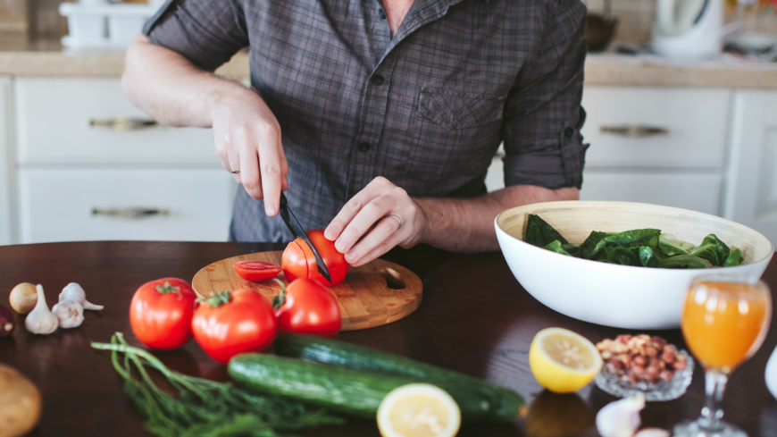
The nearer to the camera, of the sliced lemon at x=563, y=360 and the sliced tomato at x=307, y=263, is the sliced lemon.
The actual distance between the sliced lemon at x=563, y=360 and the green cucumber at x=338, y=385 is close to 20.8 cm.
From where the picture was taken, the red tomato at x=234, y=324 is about 88.4 cm away.
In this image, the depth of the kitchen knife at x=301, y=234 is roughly 113.6 cm.
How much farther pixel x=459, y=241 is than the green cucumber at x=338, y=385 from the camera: 49.2 cm.
